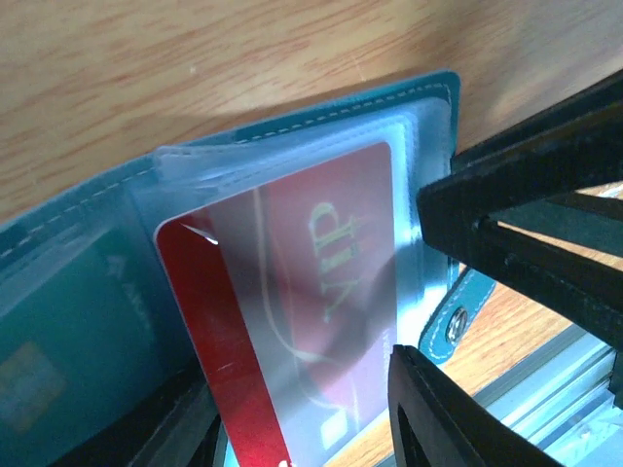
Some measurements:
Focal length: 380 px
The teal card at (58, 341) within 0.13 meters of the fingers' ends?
yes
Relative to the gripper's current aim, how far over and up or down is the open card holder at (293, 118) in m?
left: 0.004 / up: 0.058
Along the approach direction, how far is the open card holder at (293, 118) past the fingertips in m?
0.014
